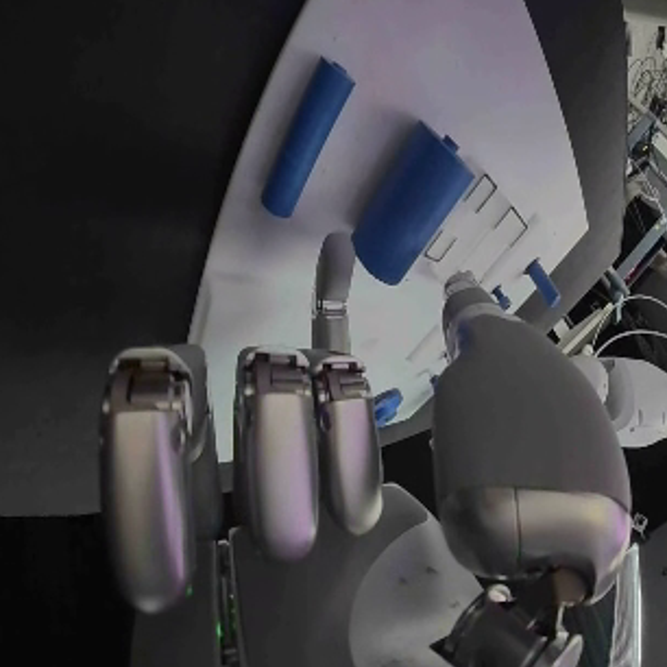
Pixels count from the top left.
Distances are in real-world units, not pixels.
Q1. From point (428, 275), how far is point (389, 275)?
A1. 8.9 cm.

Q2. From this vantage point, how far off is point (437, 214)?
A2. 11.8 cm.

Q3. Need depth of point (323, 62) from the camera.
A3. 7.9 cm.

